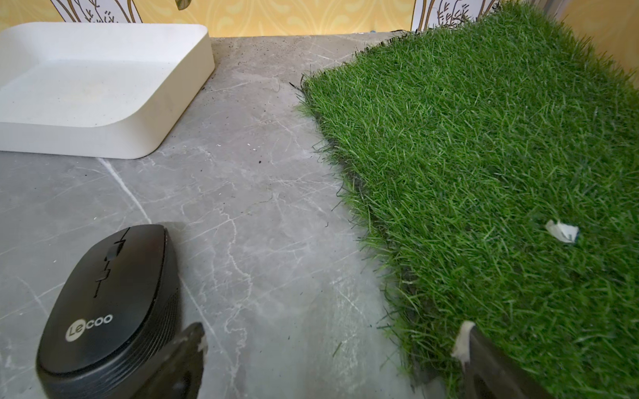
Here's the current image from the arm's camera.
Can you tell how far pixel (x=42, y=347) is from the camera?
Approximately 132 millimeters.
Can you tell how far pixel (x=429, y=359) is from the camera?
Approximately 140 millimeters.
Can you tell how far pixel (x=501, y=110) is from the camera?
Approximately 232 millimeters.
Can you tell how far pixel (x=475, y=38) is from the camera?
Approximately 300 millimeters.
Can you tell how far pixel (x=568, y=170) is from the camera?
Approximately 187 millimeters.
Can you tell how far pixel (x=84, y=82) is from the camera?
Approximately 348 millimeters.
